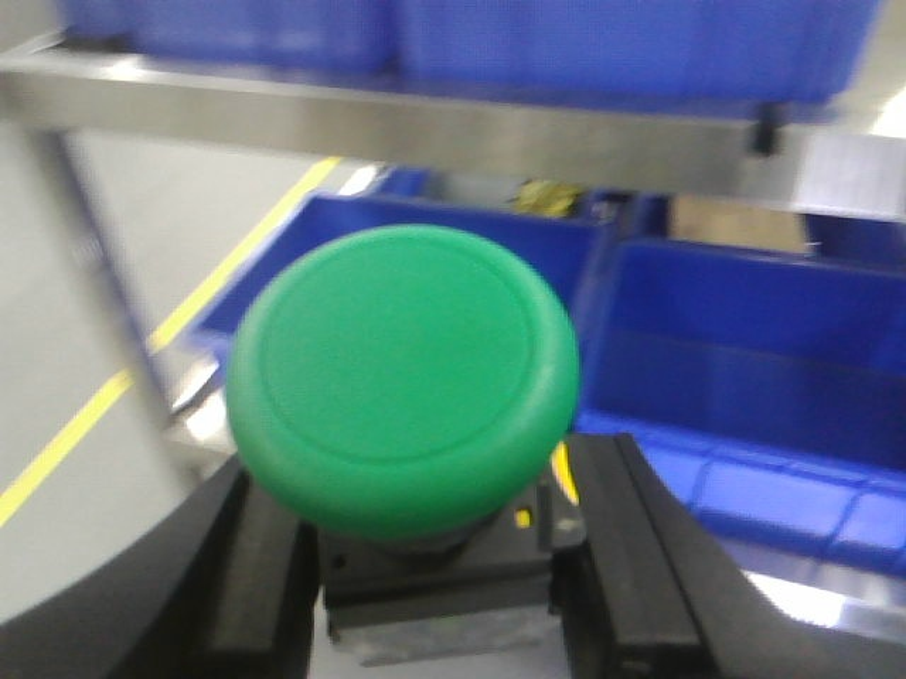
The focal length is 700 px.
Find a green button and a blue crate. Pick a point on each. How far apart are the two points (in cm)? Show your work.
Green button: at (404, 375), depth ≈ 8.0 cm
Blue crate: at (750, 367), depth ≈ 97.7 cm
Offset across the image ≈ 45.0 cm
Depth offset = 97.7 - 8.0 = 89.7 cm
Straight-line distance = sqrt(offset across the image^2 + depth offset^2) = sqrt(45.0^2 + 89.7^2) = 100.4 cm
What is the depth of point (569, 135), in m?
0.498
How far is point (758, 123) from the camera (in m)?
0.455
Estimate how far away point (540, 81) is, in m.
0.526
